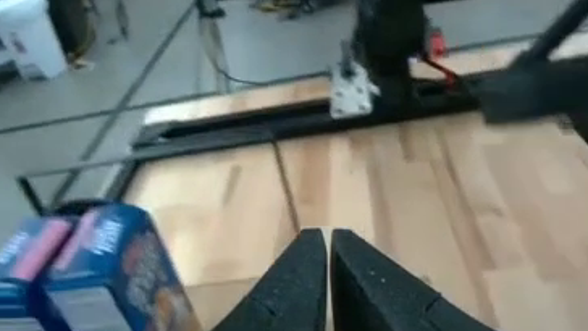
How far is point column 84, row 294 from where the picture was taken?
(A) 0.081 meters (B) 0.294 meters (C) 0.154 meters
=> B
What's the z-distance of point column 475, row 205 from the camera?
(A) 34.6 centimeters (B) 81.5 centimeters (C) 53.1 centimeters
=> C
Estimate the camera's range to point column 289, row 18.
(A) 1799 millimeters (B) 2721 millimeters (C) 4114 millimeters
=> C
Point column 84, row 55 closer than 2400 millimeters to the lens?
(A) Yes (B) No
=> B
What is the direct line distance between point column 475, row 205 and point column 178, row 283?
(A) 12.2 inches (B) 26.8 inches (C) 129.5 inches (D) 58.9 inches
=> A
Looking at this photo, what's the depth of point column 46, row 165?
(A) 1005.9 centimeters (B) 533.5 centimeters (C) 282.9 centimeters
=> C
